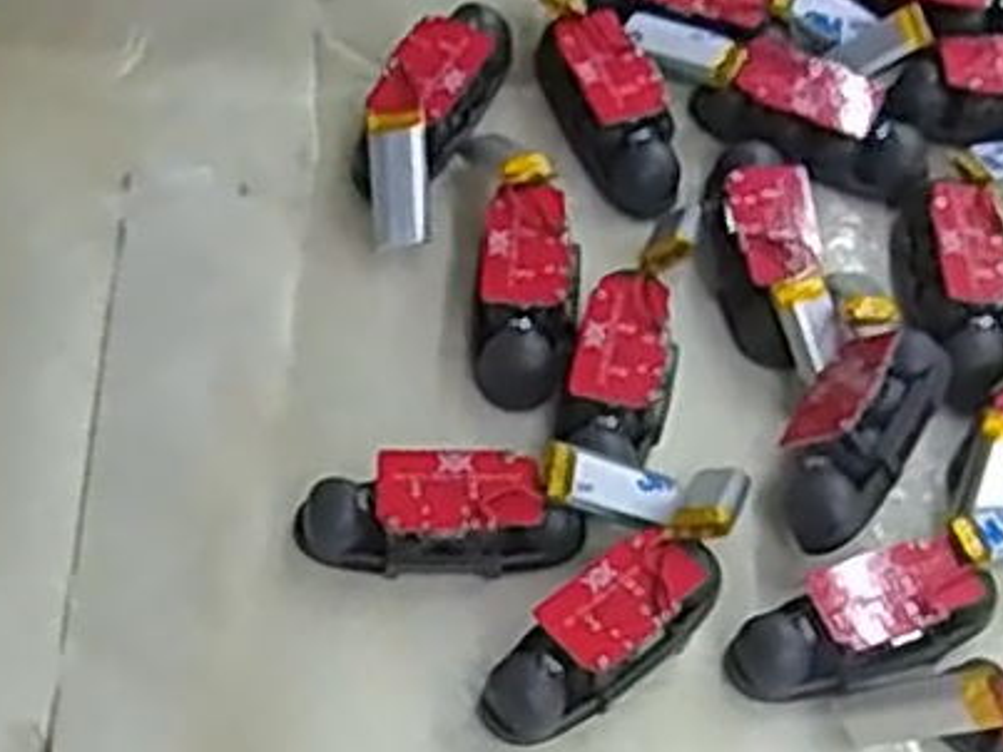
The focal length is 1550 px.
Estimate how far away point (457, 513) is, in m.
0.338
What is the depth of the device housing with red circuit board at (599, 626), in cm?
33.7
